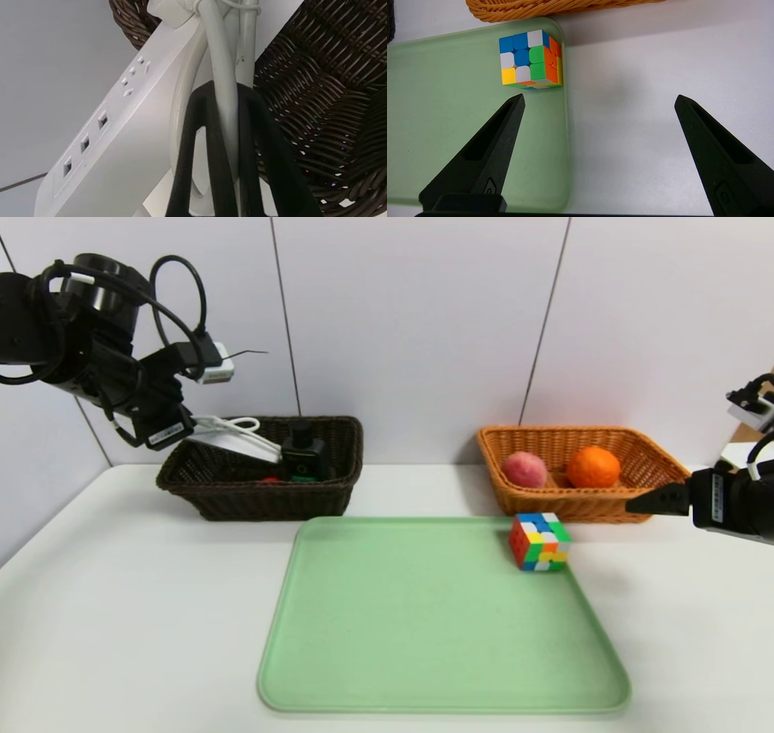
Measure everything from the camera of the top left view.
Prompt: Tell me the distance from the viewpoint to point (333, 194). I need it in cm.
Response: 17.8 cm

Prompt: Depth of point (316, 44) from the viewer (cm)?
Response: 26.1 cm

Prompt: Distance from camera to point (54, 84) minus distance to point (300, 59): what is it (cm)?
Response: 4.8 cm

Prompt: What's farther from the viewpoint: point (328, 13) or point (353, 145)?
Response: point (328, 13)

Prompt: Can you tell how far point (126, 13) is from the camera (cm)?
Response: 23.1 cm

